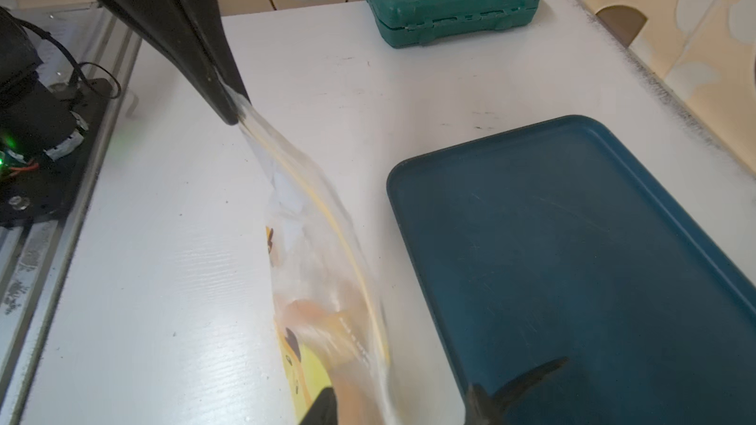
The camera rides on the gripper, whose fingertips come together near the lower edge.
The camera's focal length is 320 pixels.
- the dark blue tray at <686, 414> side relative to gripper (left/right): right
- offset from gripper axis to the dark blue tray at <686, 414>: right by 20.9 centimetres, down by 13.0 centimetres
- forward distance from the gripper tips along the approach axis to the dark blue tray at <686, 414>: 8.8 centimetres
